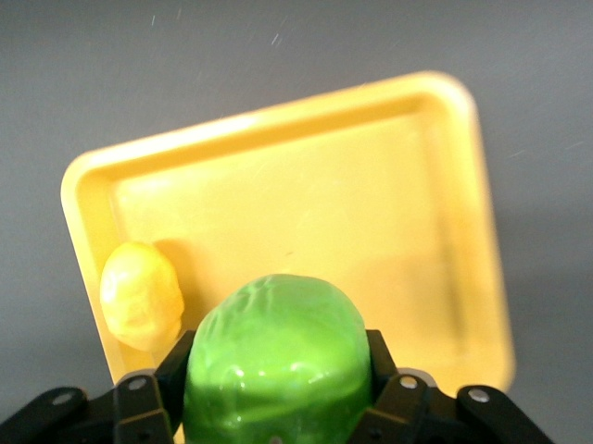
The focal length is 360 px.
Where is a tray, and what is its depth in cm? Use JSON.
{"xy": [278, 129], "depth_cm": 28.4}
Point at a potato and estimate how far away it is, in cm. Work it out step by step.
Pixel: (141, 296)
Endpoints: (142, 243), (142, 350)
Size in pixels = 350 − 243 = 107 px
Actual size ≈ 8.2 cm
Distance = focal length × actual size ÷ size in pixels = 360 × 8.2 ÷ 107 = 27.6 cm
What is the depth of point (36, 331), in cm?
34.4
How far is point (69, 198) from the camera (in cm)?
28.6
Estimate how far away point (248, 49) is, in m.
0.294
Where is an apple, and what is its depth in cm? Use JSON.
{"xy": [274, 361], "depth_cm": 11.7}
